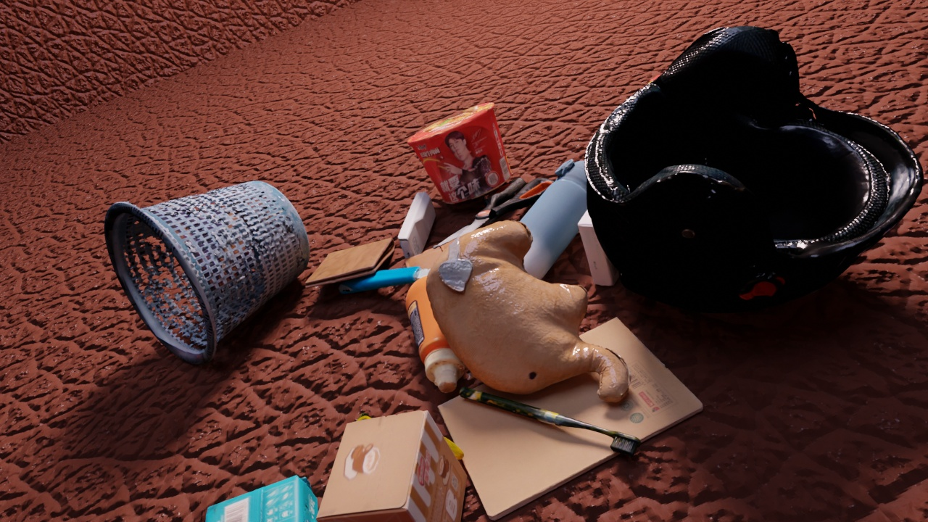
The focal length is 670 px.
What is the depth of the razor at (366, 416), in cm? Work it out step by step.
Opposite edges: (360, 412), (463, 453)
Physical span across the line of sight ≈ 10.5 cm
Apparent span = sqrt((463 - 360)^2 + (453 - 412)^2) = 111 px
Distance = focal length * physical span / apparent span = 670 * 10.5 / 111 = 63.4 cm
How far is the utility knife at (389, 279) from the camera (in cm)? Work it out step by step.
Opposite edges: (339, 286), (428, 271)
Physical span across the line of sight ≈ 11.4 cm
Apparent span = sqrt((428 - 339)^2 + (286 - 271)^2) = 90 px
Distance = focal length * physical span / apparent span = 670 * 11.4 / 90 = 84.9 cm
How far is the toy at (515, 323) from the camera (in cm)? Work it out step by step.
Opposite edges: (509, 220), (607, 402)
Physical span across the line of sight ≈ 20.2 cm
Apparent span = sqrt((607 - 509)^2 + (402 - 220)^2) = 207 px
Distance = focal length * physical span / apparent span = 670 * 20.2 / 207 = 65.4 cm
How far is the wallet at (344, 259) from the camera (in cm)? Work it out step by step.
Opposite edges: (305, 286), (394, 237)
Physical span across the line of sight ≈ 13.8 cm
Apparent span = sqrt((394 - 305)^2 + (286 - 237)^2) = 102 px
Distance = focal length * physical span / apparent span = 670 * 13.8 / 102 = 90.6 cm
